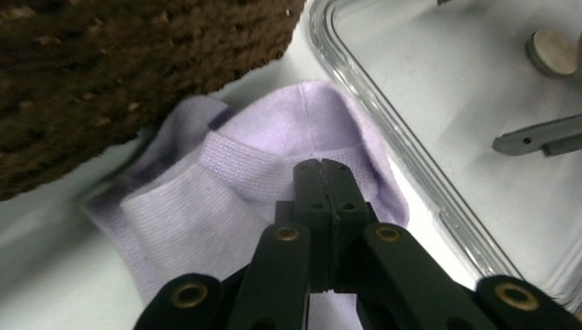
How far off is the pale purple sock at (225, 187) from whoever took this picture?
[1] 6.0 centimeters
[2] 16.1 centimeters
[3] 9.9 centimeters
3
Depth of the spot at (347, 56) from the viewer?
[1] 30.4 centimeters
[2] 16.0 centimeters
2
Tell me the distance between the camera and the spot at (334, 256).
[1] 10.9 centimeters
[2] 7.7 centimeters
2
